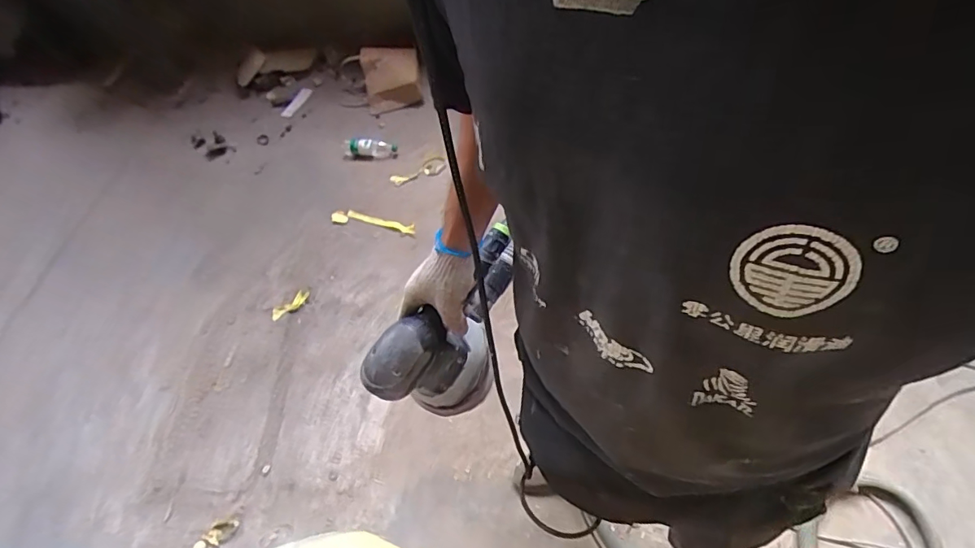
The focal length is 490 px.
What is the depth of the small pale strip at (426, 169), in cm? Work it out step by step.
Opposite edges: (390, 182), (445, 162)
True size: about 18.4 cm
Size in the image = sqrt((445 - 390)^2 + (182 - 162)^2) = 59 px
Distance = focal length * true size / size in the image = 490 * 18.4 / 59 = 152.8 cm
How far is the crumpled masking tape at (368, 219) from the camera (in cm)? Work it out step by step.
Opposite edges: (330, 215), (414, 228)
True size: about 25.6 cm
Size in the image = sqrt((414 - 330)^2 + (228 - 215)^2) = 85 px
Distance = focal length * true size / size in the image = 490 * 25.6 / 85 = 147.6 cm
